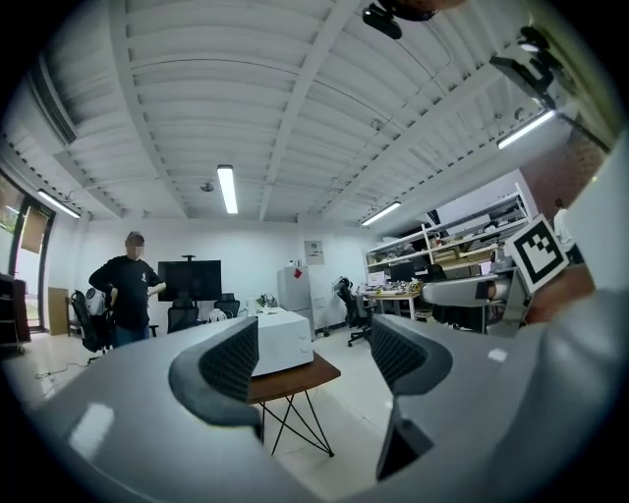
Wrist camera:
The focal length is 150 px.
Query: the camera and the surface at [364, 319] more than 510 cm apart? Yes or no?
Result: No
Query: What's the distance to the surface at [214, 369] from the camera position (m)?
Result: 0.04
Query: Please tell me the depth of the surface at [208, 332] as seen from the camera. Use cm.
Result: 5
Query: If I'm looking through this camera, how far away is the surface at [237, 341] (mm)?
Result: 60
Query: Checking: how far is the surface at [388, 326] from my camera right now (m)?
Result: 0.07
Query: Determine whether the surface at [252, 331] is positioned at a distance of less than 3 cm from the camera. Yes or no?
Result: No
